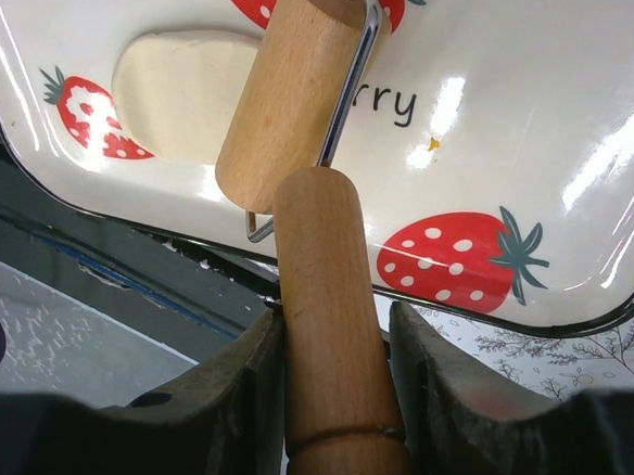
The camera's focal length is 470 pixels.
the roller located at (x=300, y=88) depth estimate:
0.168m.
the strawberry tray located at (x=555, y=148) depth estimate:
0.193m.
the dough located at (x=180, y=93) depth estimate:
0.237m.
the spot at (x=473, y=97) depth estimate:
0.192m.
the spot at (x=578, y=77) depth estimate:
0.173m.
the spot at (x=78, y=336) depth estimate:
0.448m.
